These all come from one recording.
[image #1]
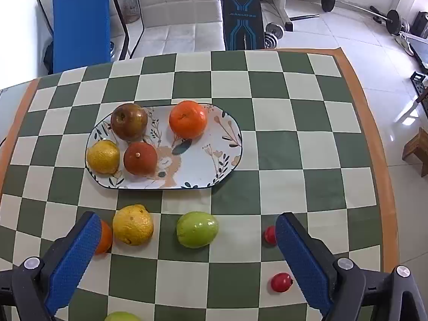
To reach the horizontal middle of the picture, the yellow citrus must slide right.
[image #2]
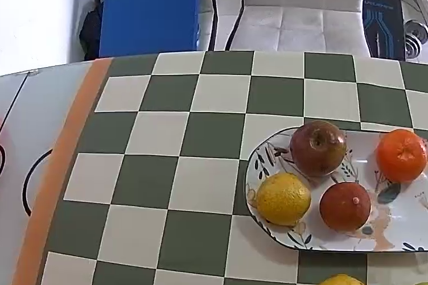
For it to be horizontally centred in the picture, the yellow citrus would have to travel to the left.
